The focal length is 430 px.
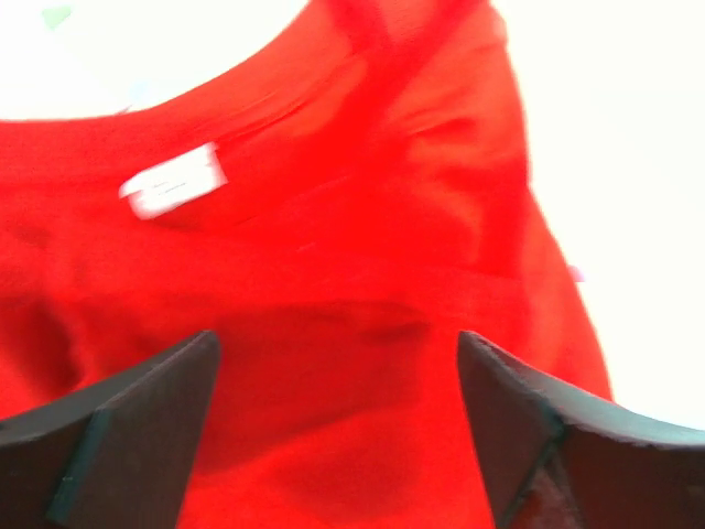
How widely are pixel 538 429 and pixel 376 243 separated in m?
0.102

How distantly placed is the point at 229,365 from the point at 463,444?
102mm

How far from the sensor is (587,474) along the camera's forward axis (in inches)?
2.58

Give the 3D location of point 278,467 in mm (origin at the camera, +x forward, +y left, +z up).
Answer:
(167, 32, -78)

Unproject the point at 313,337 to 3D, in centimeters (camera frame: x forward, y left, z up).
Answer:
(16.7, 1.8, -2.7)

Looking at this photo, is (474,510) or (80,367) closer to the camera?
(80,367)

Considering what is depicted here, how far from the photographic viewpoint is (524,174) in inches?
7.09

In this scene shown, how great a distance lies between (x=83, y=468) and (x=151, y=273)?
87 mm

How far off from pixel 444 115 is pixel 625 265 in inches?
4.73

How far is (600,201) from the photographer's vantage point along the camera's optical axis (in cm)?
20.4

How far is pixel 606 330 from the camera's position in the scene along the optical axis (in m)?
0.208

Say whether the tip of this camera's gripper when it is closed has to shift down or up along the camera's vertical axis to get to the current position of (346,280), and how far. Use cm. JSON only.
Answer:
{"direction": "up", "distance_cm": 2.0}

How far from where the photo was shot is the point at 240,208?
0.160 meters

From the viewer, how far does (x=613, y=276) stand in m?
0.208

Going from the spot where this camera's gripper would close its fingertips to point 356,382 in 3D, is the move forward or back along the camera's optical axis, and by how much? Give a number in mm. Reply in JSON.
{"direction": "forward", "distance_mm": 25}

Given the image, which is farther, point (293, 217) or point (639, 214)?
point (639, 214)

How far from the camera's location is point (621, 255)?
0.208m

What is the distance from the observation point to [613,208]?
0.675 feet

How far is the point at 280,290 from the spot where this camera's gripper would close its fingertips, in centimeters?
3.1

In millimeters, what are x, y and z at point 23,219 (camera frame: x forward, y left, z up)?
(141, 112, 16)

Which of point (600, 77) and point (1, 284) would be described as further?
point (600, 77)

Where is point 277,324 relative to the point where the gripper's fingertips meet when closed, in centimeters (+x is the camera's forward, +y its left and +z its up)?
(1.5, 2.3, 0.3)

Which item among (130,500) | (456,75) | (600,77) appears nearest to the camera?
(130,500)

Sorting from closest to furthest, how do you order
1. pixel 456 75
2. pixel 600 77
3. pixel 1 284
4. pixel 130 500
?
pixel 130 500
pixel 1 284
pixel 456 75
pixel 600 77

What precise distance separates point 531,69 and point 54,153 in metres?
0.194

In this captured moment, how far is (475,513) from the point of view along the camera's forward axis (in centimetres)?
18.1

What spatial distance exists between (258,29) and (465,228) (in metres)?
0.112
